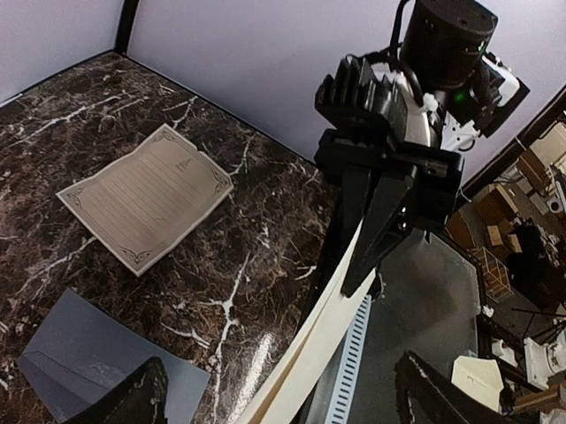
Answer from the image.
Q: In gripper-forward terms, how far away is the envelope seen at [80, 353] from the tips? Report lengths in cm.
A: 12.8 cm.
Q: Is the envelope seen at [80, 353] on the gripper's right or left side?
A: Left.
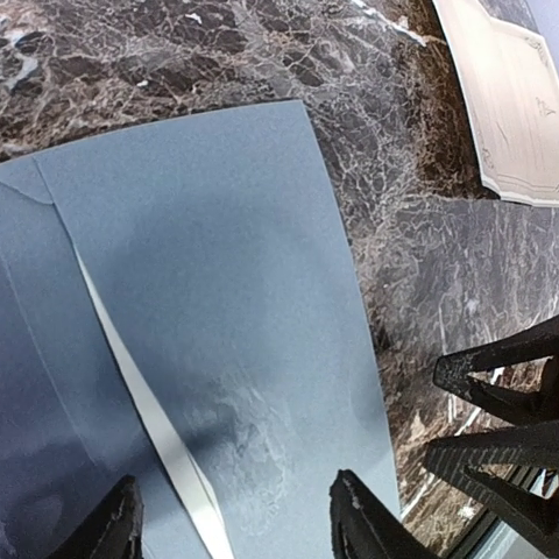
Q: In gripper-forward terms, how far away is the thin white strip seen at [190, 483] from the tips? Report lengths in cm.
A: 1.5 cm.
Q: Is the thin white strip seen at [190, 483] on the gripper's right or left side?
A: Left.
